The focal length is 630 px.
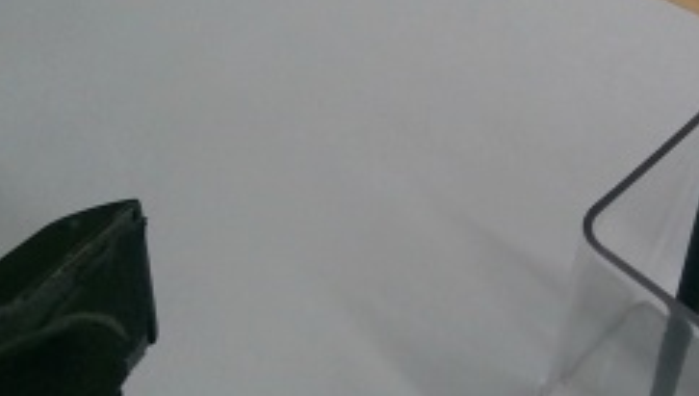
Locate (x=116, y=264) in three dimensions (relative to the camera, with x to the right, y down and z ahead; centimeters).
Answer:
(-2.9, 0.8, 8.1)

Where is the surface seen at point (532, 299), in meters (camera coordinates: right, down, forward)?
(0.069, 0.038, 0.231)

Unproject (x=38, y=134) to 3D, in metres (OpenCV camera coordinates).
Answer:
(-0.154, -0.032, 0.325)

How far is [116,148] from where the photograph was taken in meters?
0.312

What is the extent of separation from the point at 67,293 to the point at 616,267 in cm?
9.8

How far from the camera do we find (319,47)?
0.338m

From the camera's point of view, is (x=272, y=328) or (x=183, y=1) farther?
(x=183, y=1)

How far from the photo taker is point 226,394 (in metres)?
0.228

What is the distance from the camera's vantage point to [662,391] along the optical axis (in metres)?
0.138

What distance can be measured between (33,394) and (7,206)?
10.36 inches

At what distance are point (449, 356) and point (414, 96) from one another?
135mm

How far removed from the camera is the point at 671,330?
0.119m

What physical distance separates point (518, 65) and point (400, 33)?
0.067 m

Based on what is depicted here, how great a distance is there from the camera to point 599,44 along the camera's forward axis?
311mm

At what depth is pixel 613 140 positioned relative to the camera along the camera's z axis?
272 mm

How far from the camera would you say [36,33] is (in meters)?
0.381

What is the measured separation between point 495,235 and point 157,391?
14.0 centimetres

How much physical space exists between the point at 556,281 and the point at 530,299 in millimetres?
13

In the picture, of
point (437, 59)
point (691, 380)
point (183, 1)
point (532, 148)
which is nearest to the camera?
point (691, 380)

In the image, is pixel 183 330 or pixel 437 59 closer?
pixel 183 330

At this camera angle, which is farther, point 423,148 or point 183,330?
point 423,148

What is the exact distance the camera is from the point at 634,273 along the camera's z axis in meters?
0.120

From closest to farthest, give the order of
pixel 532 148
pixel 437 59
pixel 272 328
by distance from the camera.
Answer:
pixel 272 328, pixel 532 148, pixel 437 59
